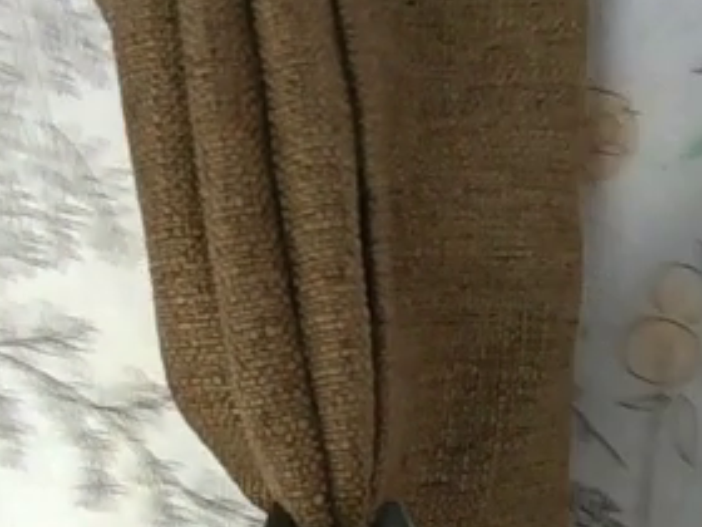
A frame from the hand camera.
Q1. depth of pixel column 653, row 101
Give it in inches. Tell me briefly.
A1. Pixel column 653, row 101 is at a depth of 7.2in.

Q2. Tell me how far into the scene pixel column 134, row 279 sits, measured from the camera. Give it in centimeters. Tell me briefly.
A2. The camera is separated from pixel column 134, row 279 by 22.2cm.

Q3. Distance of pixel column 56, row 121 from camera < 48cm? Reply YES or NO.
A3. YES

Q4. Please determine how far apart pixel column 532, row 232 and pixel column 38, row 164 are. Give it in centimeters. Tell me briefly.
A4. Measured in 3D, the distance from pixel column 532, row 232 to pixel column 38, row 164 is 11.1cm.

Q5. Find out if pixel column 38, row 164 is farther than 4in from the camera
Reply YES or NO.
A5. YES

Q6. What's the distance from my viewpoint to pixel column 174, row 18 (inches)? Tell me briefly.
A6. The camera is separated from pixel column 174, row 18 by 6.6in.

